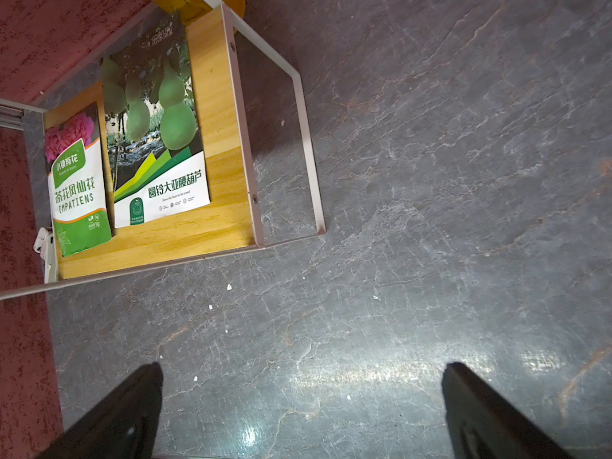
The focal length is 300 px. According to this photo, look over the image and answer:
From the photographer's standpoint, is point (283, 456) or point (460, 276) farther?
point (283, 456)

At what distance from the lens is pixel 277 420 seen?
1.420ft

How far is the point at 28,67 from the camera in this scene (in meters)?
0.595

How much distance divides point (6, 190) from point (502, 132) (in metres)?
0.984

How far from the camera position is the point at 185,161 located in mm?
270

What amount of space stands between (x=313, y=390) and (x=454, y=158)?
0.322 metres

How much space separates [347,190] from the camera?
378 millimetres

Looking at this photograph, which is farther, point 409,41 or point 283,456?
point 283,456

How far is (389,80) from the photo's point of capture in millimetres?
351

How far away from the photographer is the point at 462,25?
319mm

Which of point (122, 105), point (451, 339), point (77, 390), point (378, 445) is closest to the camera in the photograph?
point (122, 105)

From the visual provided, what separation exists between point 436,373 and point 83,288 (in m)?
0.656

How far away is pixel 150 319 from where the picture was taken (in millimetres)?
527

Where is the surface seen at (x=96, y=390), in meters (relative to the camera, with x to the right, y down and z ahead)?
(-0.416, 0.295, 0.595)

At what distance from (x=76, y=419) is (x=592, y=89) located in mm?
956

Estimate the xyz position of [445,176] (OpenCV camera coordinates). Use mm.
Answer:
(154, -56, 334)

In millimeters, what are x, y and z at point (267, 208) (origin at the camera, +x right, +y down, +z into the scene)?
(-55, -30, 424)

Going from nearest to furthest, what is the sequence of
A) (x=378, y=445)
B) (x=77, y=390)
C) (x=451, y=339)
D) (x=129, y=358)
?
(x=451, y=339)
(x=378, y=445)
(x=129, y=358)
(x=77, y=390)

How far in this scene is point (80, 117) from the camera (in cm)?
32.7

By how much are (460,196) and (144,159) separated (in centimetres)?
33.2

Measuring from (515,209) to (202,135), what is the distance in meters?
0.316

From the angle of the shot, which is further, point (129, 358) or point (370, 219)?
point (129, 358)

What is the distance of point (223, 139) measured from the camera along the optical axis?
25.3 cm
